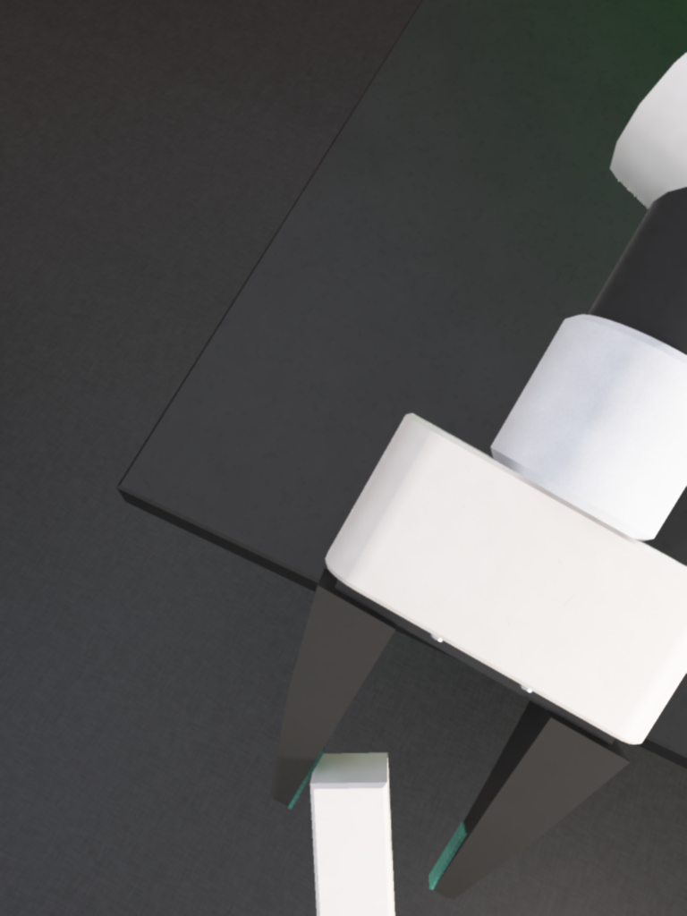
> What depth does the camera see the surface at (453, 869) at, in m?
0.29 m
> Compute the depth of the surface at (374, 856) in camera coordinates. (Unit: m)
0.28 m
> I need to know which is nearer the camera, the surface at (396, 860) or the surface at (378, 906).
the surface at (378, 906)
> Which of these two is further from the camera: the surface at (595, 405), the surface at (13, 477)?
the surface at (13, 477)
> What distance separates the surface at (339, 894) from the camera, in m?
0.28 m
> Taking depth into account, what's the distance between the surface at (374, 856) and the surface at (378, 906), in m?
0.02 m
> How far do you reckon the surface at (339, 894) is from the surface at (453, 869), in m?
0.04 m
